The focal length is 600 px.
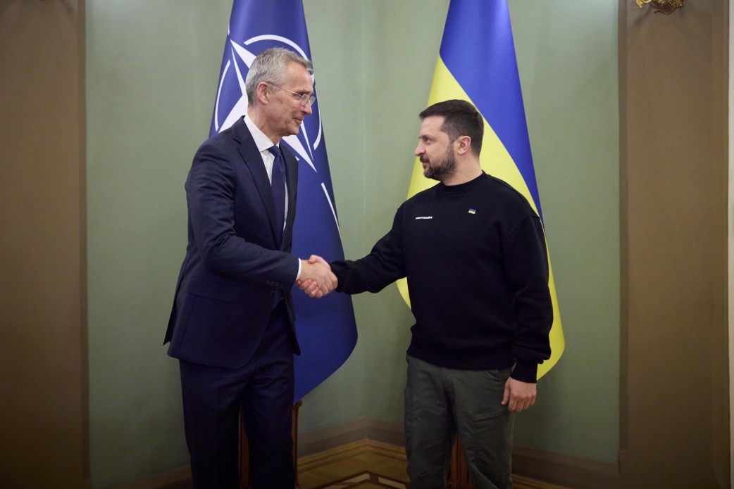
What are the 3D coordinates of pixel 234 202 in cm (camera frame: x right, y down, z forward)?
(-41, -13, 186)

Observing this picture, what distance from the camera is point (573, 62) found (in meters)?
2.78

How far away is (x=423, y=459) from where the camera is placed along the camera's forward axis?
1.98m

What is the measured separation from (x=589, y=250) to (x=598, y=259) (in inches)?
2.3

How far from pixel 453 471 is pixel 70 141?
2.17m

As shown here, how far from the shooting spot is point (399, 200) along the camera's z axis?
3402 mm

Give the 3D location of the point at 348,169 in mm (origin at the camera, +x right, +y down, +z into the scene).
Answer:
(-108, -434, 3463)

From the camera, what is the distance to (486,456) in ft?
6.19

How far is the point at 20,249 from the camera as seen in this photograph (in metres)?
2.23

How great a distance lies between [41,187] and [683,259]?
257 cm

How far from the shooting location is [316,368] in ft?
8.27

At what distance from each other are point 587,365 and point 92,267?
2.21m

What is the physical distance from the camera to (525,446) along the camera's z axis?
2922 millimetres

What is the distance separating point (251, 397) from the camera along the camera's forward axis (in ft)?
6.38

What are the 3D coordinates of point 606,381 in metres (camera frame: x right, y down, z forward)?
(1.09, 0.62, 2.71)

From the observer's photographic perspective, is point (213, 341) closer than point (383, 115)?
Yes

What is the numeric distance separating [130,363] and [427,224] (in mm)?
1436

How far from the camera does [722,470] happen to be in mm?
2402

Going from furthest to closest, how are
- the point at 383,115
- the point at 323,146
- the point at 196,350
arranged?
the point at 383,115 → the point at 323,146 → the point at 196,350

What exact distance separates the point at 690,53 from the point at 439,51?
3.63ft

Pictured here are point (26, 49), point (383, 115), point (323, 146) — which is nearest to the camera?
point (26, 49)

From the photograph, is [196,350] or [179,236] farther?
[179,236]

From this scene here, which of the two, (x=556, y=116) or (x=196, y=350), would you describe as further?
(x=556, y=116)
